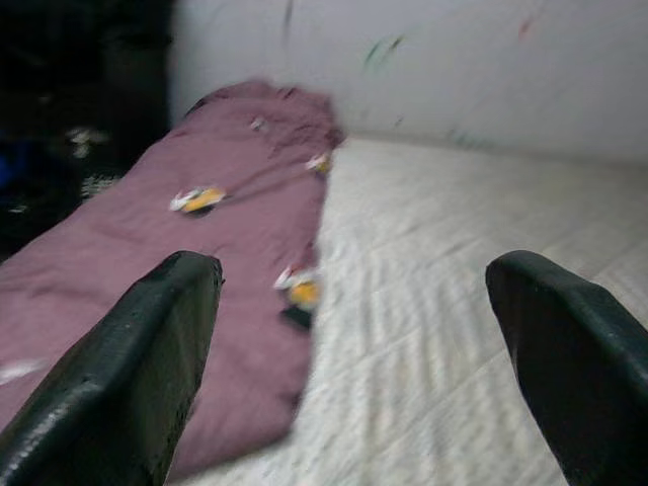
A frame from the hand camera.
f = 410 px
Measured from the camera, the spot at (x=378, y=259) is 68.5 cm away.
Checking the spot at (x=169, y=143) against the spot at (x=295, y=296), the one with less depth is the spot at (x=295, y=296).
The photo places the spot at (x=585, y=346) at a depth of 6.6 cm.
